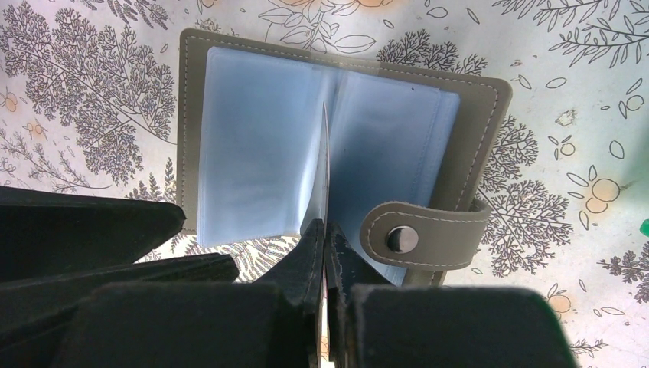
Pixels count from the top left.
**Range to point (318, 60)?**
6.5 in

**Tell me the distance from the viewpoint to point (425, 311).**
1.3 in

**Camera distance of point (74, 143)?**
9.4 in

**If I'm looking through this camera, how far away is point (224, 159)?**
6.1 in

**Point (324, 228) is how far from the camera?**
5.3 in

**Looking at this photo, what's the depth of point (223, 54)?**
5.3 in

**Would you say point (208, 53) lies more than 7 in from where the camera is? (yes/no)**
no

